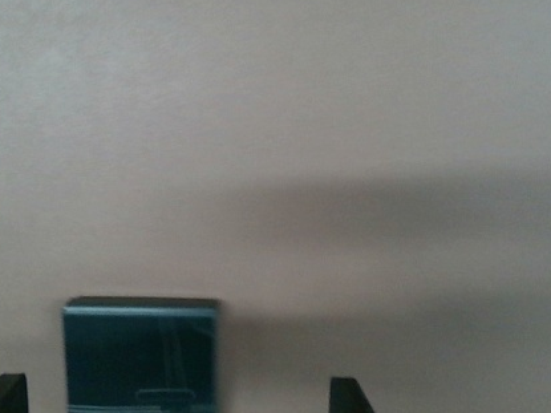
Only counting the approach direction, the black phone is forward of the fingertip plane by 0.074 meters.
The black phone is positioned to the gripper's left.
